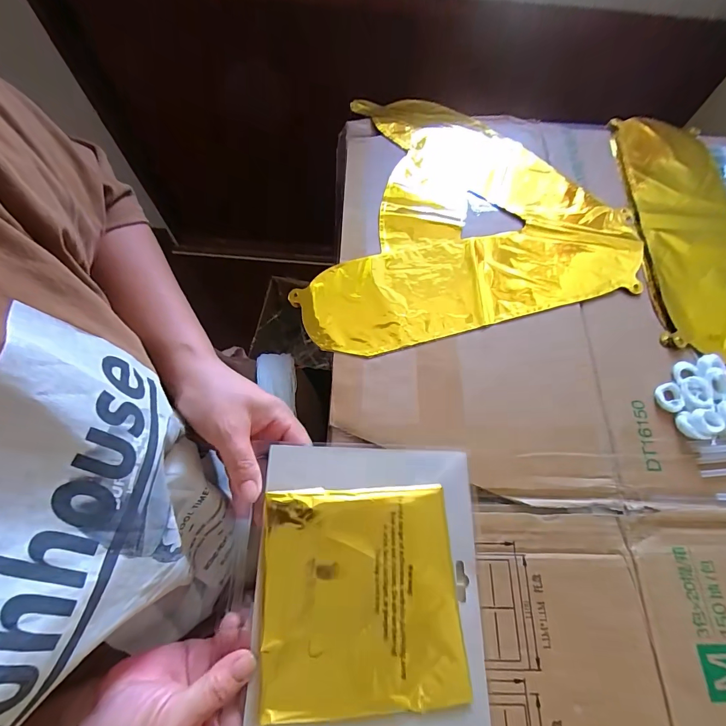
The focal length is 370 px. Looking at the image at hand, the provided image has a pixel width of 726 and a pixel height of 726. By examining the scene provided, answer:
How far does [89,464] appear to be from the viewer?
0.625 feet

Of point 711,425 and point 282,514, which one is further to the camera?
point 711,425

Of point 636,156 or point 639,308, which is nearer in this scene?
point 639,308

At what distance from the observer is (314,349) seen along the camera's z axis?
925 millimetres

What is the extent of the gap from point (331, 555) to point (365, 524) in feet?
0.106

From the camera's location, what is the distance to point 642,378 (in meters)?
0.357

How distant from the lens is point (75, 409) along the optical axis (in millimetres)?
183

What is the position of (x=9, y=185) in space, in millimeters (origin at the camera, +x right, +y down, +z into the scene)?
(-175, -88, 182)

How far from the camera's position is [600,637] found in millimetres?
271

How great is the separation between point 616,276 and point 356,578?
0.392 m

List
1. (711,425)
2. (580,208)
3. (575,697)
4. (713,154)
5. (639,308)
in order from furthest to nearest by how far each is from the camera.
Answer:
(713,154) > (580,208) > (639,308) > (711,425) > (575,697)

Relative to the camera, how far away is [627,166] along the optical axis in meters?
0.467

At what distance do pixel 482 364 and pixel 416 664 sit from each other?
0.241m

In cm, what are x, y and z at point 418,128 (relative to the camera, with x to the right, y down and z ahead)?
(7.4, -31.4, 49.1)

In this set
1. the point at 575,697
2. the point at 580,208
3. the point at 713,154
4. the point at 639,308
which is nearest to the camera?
the point at 575,697

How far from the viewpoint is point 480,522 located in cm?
30.0

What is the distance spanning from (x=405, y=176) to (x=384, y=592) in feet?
1.446

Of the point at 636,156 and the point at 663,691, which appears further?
the point at 636,156

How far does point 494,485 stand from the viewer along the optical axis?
0.311 metres

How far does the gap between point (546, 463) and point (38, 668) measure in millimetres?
349

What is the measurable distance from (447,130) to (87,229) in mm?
443

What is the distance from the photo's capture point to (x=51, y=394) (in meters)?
0.175

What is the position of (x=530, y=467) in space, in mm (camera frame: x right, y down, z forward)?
(144, 90, 317)
